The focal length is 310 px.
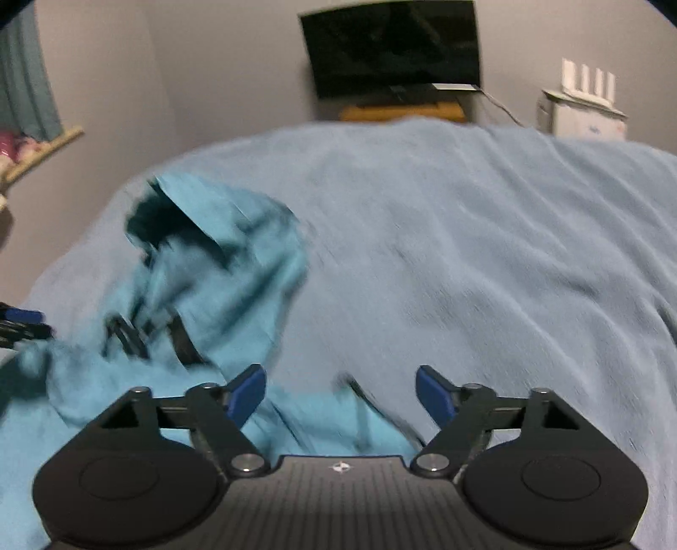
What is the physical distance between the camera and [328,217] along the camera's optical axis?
36.7cm

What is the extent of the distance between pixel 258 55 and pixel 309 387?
72.85 inches

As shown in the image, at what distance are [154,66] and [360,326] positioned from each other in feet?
7.902

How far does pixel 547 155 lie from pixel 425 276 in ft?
1.266

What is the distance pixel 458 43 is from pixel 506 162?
103.6cm

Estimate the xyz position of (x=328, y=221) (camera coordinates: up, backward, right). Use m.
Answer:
(0.087, -0.360, -0.010)

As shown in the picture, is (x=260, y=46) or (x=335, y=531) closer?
(x=335, y=531)

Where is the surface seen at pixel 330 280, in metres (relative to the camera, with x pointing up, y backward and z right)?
(0.016, -0.299, -0.007)

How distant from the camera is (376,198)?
1.218 feet

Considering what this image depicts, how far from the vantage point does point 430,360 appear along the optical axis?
0.733 ft

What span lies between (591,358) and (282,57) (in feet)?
6.027

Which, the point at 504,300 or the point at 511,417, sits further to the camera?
the point at 504,300

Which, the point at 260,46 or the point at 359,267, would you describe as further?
the point at 260,46

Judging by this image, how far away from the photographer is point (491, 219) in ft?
1.015

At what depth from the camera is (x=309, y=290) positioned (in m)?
0.292

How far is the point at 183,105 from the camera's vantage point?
1.658 metres

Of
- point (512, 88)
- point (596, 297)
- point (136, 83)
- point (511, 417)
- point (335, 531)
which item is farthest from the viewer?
point (136, 83)

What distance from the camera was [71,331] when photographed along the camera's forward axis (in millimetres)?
331

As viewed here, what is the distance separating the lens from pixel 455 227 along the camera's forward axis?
0.304 metres

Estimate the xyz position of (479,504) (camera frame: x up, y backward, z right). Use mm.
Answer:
(-37, -43, 25)

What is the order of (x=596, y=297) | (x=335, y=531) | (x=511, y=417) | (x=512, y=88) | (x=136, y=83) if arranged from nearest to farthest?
1. (x=335, y=531)
2. (x=511, y=417)
3. (x=596, y=297)
4. (x=512, y=88)
5. (x=136, y=83)

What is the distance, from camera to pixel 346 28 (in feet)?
3.308

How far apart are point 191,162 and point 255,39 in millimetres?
1267
